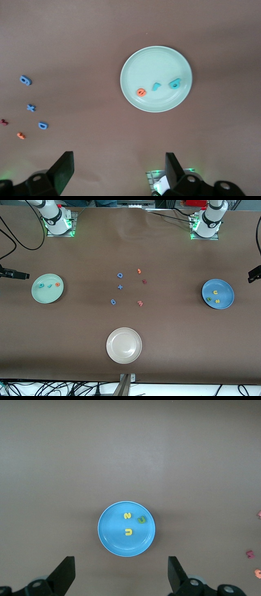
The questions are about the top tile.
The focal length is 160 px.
Can you measure the pale green plate located at <155, 66> to the point at <22, 14>?
(A) 0.086 m
(B) 0.380 m
(C) 0.180 m
-> B
how far is it the point at <31, 130> to the point at <7, 167>
(A) 0.315 m
(B) 1.302 m
(C) 0.155 m
(D) 0.640 m
-> A
The pale green plate located at <155, 66> and the point at <76, 148>: which one is nearer to the camera?
(A) the pale green plate located at <155, 66>
(B) the point at <76, 148>
-> A
How far into the scene is the point at <233, 175>, counting from the camera?
(A) 1.250 m
(B) 2.532 m
(C) 5.127 m
(D) 0.618 m
-> D
i need the depth for the point at <72, 134>
(A) 0.172 m
(B) 0.607 m
(C) 0.399 m
(D) 0.262 m
-> B
Is it the point at <22, 14> or the point at <31, 130> that's closer to the camera?
(A) the point at <22, 14>
(B) the point at <31, 130>
-> A
Now find how far the point at <72, 134> is from the point at <70, 181>.
(A) 0.141 m
(B) 0.208 m
(C) 0.095 m
(D) 0.308 m
-> D
For this image, determine the depth of the point at <70, 181>.
(A) 1.630 m
(B) 0.755 m
-> B
